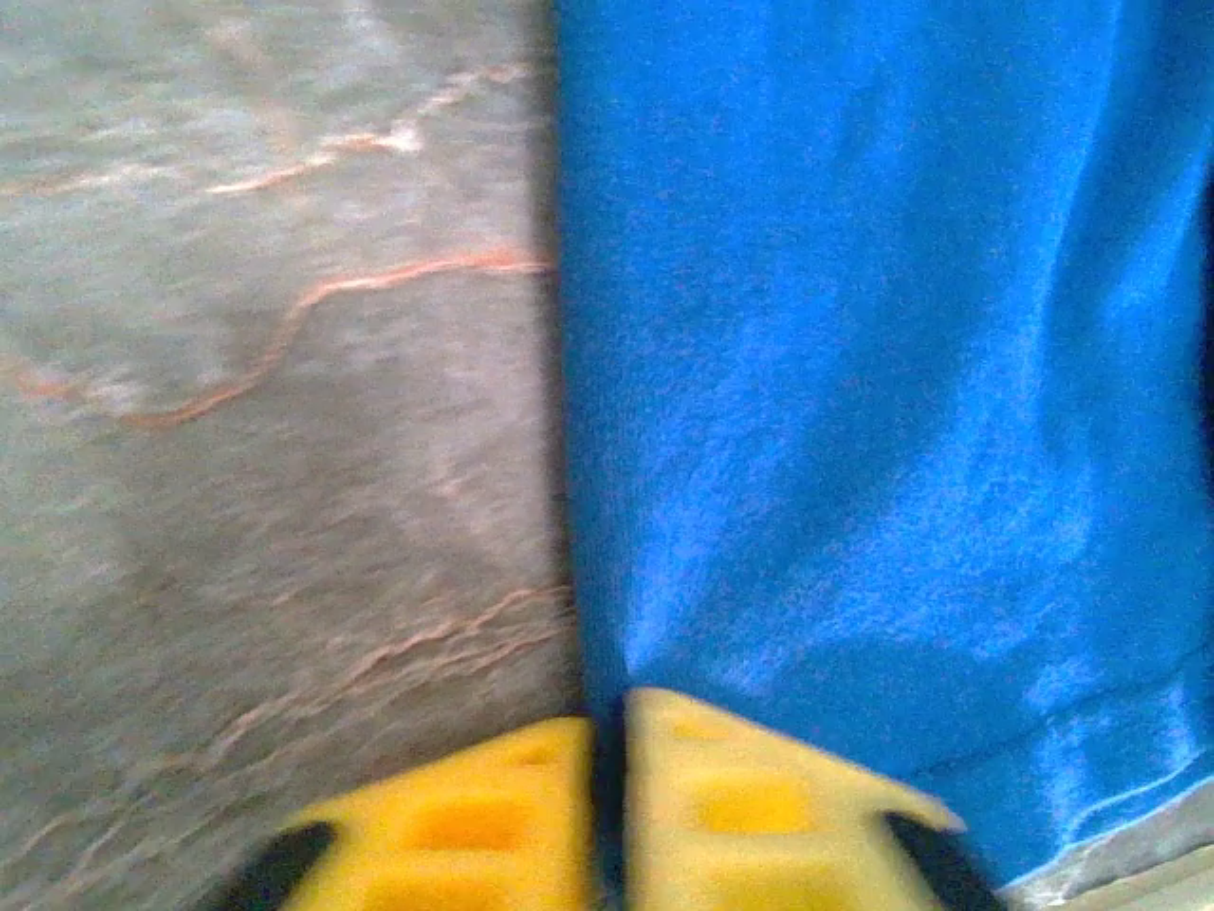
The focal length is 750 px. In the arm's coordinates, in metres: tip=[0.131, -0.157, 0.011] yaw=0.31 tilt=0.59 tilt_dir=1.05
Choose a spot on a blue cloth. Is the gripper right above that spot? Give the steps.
Blue cloth: at (882, 241)
Spot straight below the gripper: (593, 721)
Offset right in the picture ≈ 0.050 m
Offset up in the picture ≈ 0.066 m
Picture right, in the arm's axes = (cos(yaw), sin(yaw)) = (cos(0.31), sin(0.31)) = (0.952, 0.305)
Picture up, in the arm's axes = (-sin(yaw), cos(yaw)) = (-0.305, 0.952)
Move = offset right × picture right + offset up × picture up = 0.050 × (0.952, 0.305) + 0.066 × (-0.305, 0.952) = (0.027, 0.078) m
Goal = tip + move = (0.131, -0.157) + (0.027, 0.078) = (0.158, -0.079) m
Length of the move = √(0.027² + 0.078²) = 0.083 m
Lined up (within 0.02 m)? 0.083 ≥ 0.02, so no
